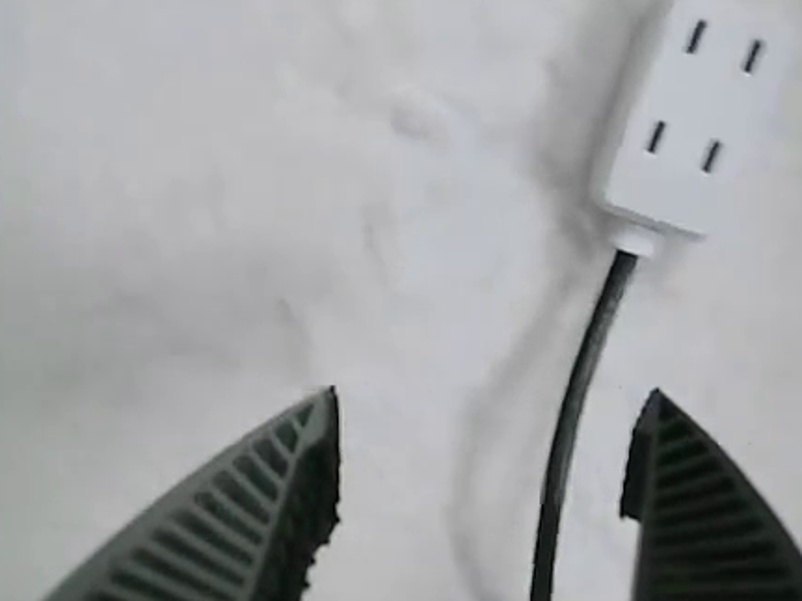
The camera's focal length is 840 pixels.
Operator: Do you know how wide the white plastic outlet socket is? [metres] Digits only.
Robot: 0.032
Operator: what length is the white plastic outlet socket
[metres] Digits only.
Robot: 0.055
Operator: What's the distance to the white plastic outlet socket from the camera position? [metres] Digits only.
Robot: 0.192
